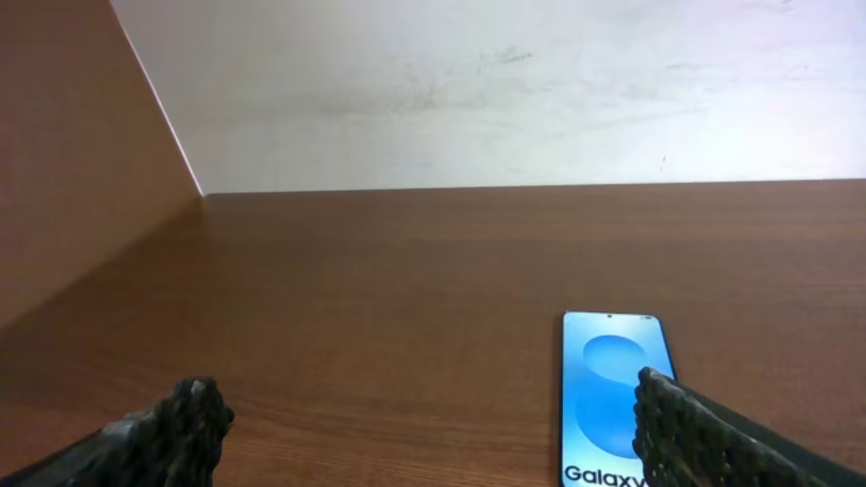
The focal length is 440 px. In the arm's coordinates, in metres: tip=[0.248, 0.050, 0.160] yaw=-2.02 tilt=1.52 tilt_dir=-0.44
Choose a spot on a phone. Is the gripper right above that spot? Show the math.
Phone: pixel (604, 386)
Going straight down, the gripper lands: below the image
Error right in the image ≈ 0.098 m
Error up in the image ≈ 0.144 m
Image right, in the arm's axes = (cos(yaw), sin(yaw)) = (cos(-2.02), sin(-2.02)) = (-0.434, -0.901)
Image up, in the arm's axes = (-sin(yaw), cos(yaw)) = (0.901, -0.434)
Move = error right × image right + error up × image up = 0.098 × (-0.434, -0.901) + 0.144 × (0.901, -0.434) = (0.087, -0.151) m
New position = tip + move = (0.248, 0.050) + (0.087, -0.151) = (0.335, -0.101) m
Length of the move = √(0.087² + (-0.151)²) = 0.174 m
Lined up (within 0.02 m)? 0.174 ≥ 0.02, so no
